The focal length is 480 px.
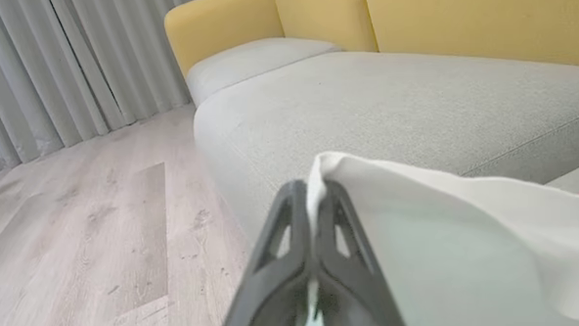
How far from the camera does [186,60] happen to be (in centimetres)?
272.8

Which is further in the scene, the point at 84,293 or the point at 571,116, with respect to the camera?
the point at 84,293

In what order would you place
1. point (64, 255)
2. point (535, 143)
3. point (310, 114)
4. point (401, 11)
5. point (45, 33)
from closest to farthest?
point (535, 143) < point (310, 114) < point (401, 11) < point (64, 255) < point (45, 33)

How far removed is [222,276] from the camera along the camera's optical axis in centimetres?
117.6

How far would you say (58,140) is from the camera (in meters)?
3.447

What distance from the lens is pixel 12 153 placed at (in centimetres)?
338.7

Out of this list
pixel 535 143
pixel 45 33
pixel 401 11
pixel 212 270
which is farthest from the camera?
pixel 45 33

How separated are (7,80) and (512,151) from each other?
3503mm

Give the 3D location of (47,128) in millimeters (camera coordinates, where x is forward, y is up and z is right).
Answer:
(3410, 244, -1700)

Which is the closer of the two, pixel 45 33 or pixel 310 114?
pixel 310 114

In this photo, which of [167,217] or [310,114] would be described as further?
[167,217]

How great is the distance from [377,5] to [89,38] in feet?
8.121

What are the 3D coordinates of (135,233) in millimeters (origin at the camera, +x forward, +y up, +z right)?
(1591, -230, -504)

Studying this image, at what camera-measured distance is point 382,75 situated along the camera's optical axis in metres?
0.964

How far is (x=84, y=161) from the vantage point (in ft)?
9.346

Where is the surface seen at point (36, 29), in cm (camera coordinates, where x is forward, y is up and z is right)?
(322.5, 89.4, -169.0)

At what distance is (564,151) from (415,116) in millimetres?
202

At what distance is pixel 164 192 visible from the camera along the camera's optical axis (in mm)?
1889

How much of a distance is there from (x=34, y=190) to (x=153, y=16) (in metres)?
1.486

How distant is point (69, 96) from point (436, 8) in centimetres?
291.5

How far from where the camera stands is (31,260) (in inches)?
65.01

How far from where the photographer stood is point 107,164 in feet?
8.480

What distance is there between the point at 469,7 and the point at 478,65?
265 mm
